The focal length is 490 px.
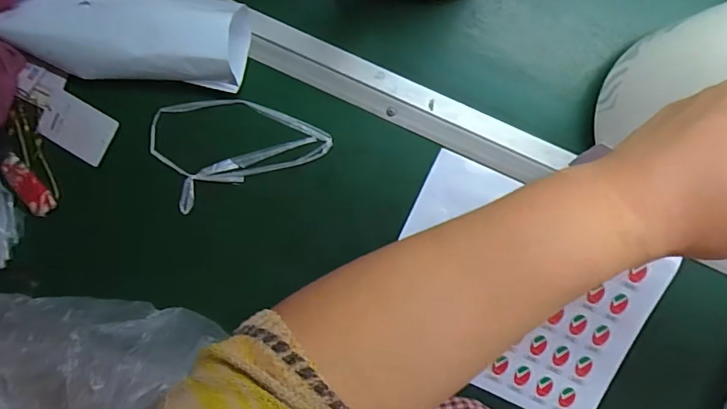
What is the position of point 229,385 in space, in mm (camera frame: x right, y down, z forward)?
(-63, 85, 229)

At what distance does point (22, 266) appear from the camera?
1.658ft

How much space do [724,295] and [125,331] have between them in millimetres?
510

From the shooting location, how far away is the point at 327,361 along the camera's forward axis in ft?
0.759

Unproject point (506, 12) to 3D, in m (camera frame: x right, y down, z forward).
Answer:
(0.125, -0.168, 0.427)

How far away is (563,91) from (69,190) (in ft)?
1.666

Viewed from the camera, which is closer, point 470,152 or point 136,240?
point 470,152

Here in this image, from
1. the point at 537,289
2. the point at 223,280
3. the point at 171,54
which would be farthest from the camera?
the point at 223,280

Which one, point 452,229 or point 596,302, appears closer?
point 452,229

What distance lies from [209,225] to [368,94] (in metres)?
0.204

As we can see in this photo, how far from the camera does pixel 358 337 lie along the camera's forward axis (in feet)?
0.762

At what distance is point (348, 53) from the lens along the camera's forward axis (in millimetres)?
441

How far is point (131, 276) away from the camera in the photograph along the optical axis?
26.00 inches

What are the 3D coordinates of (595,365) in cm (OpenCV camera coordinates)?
(21.2, 14.7, 44.6)

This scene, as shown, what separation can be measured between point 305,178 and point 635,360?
34.4 cm

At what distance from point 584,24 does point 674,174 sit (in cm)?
26.8

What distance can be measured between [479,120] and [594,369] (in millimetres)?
251

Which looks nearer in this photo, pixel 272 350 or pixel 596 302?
pixel 272 350

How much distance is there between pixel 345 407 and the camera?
9.16 inches

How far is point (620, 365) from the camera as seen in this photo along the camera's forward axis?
44.4 centimetres

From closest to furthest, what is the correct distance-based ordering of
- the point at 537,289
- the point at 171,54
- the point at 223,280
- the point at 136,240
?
the point at 537,289
the point at 171,54
the point at 223,280
the point at 136,240

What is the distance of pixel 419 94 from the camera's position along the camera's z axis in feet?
1.422

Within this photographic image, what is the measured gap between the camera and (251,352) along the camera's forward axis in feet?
0.798
